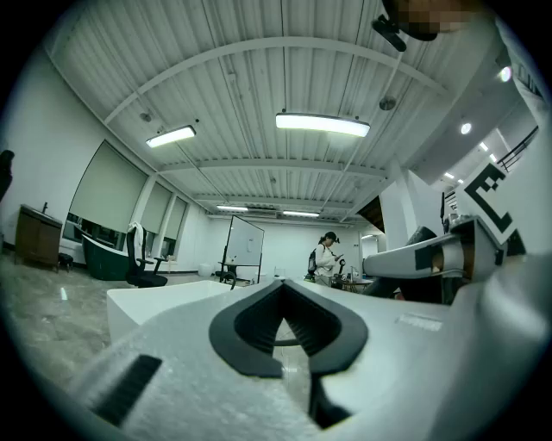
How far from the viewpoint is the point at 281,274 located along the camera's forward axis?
4.717 metres

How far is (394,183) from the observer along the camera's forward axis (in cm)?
214.1

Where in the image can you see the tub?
(160,304)

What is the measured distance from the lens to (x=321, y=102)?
133.3cm

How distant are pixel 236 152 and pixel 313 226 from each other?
4.096 meters

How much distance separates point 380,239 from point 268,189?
16.751ft

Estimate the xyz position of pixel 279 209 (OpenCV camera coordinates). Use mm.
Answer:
(20, -319, 4979)

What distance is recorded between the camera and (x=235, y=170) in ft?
9.574

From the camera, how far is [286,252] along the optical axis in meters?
5.070

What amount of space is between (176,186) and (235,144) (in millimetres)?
2722

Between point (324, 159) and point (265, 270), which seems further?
point (265, 270)

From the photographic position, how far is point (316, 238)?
5.190 m

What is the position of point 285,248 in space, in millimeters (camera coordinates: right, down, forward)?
(262, 1222, 5130)

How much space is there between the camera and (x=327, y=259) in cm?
199.0

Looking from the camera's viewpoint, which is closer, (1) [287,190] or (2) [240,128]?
(2) [240,128]

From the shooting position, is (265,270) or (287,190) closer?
(287,190)

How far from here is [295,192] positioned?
3.715 meters

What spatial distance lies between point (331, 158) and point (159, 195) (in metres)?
4.723
